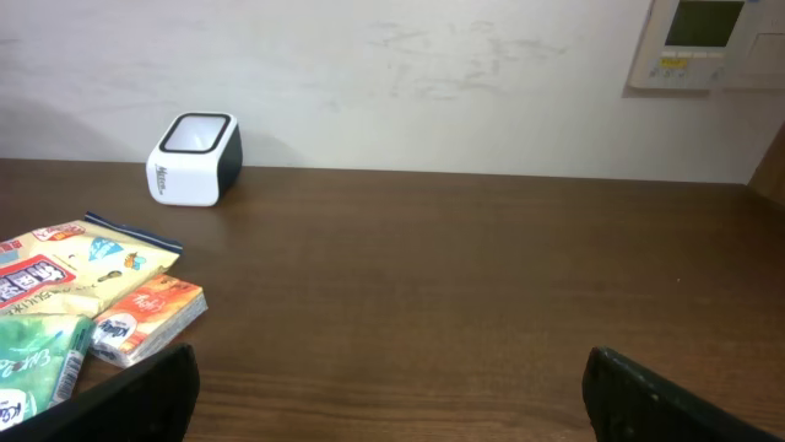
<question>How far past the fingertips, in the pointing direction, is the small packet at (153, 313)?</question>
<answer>approximately 171 mm</answer>
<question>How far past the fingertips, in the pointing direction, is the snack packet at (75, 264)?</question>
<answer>approximately 232 mm</answer>
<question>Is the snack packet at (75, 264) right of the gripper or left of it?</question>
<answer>left</answer>
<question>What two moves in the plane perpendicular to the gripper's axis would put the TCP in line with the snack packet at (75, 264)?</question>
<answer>left: 284 mm; down: 113 mm</answer>
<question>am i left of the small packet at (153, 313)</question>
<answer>nope</answer>
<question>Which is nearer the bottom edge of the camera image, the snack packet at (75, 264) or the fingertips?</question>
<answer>the fingertips</answer>
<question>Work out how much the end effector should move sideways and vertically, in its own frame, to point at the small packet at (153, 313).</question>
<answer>left: 180 mm; down: 119 mm</answer>
